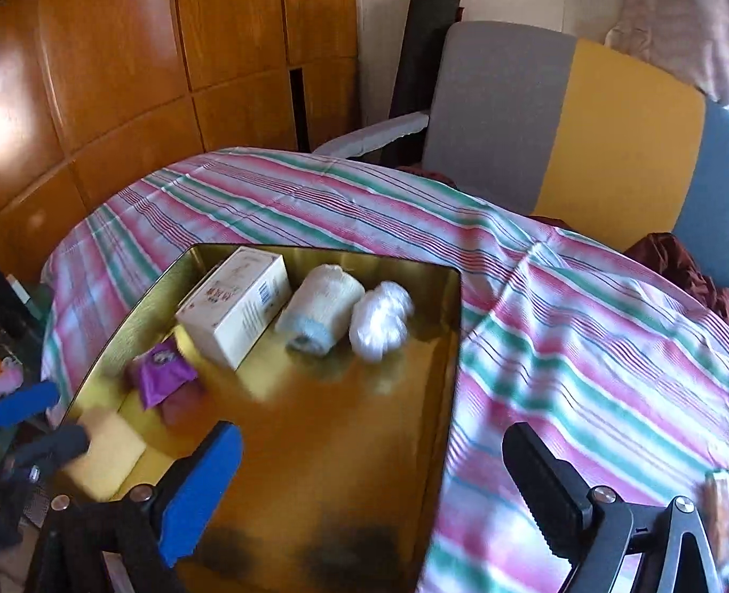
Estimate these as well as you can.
Is it point column 213, row 516 or point column 285, row 288 that's farther from the camera?
point column 285, row 288

distance from camera to point column 207, row 404?
9.2 inches

Are the camera and point column 282, row 563 separated by more than 9.9 inches? (yes/no)
no

What's the 3D distance point column 627, row 259 to point column 213, row 516?
22.0 inches

Given point column 338, row 366 and point column 627, row 259, return the one closer to the camera.
point column 338, row 366

Camera distance of point column 308, row 371?
9.9 inches

